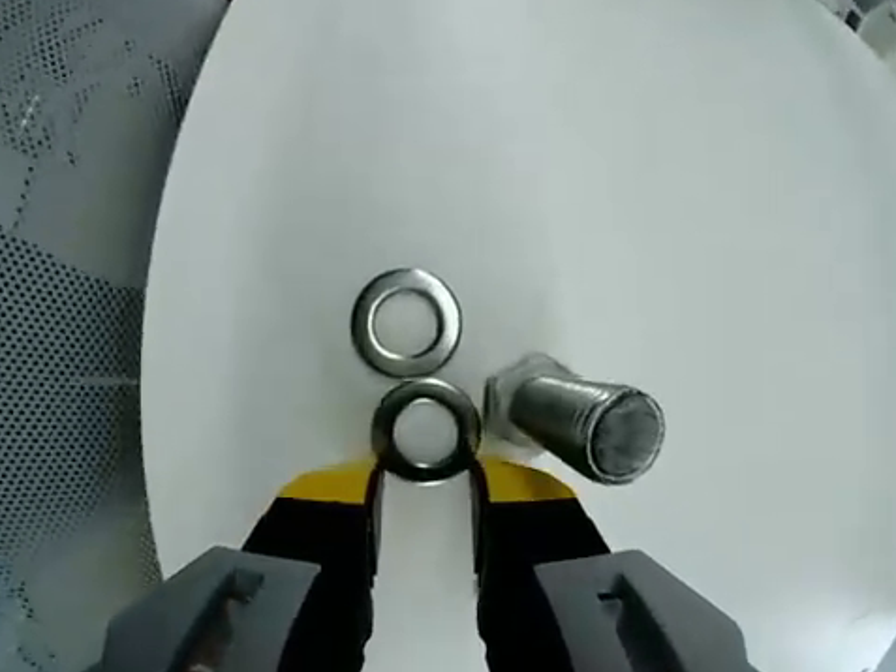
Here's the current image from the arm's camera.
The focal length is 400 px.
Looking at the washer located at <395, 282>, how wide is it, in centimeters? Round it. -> 4 cm
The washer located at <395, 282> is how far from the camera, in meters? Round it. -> 0.14 m
